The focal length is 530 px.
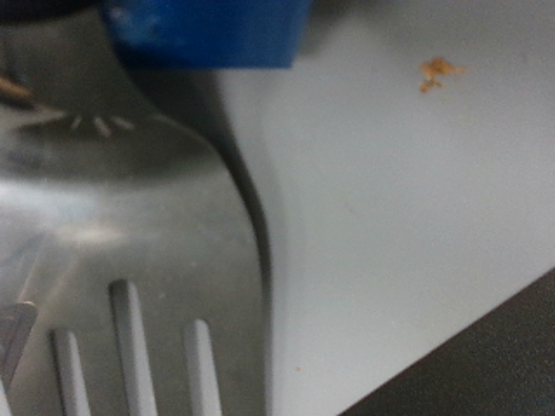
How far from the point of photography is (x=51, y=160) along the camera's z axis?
0.234ft

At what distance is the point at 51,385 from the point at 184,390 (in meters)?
0.021

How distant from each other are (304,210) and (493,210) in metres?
0.031

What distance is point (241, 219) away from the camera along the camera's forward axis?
0.079m

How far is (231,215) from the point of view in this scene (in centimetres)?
7.8

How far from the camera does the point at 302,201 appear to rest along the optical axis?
8.4 centimetres

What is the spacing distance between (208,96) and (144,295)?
0.031 metres

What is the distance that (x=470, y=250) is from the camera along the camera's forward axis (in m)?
0.089

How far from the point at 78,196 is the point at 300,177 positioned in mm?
32

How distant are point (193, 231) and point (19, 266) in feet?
0.083

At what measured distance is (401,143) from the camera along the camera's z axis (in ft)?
0.268

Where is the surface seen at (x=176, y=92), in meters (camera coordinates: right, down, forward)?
(-0.016, -0.016, 0.077)

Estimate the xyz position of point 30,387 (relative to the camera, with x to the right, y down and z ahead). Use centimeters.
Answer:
(-4.0, 2.8, 8.3)

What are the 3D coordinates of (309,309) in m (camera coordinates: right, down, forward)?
(0.004, 0.018, 0.091)

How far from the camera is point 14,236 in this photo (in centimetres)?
7.6

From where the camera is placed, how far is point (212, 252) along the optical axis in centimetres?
7.9

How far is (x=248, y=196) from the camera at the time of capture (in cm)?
8.3
